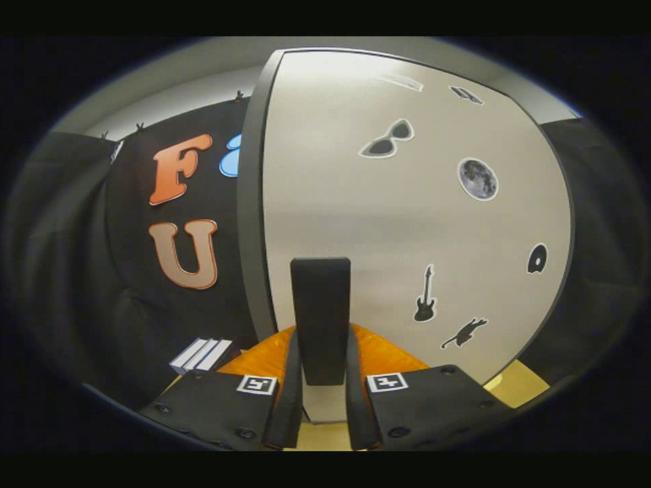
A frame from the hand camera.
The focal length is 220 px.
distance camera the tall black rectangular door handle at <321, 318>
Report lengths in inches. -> 4.5 in
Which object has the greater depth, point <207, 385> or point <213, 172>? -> Point <213, 172>
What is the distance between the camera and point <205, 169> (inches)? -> 27.5 in
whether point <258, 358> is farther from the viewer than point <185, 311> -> No
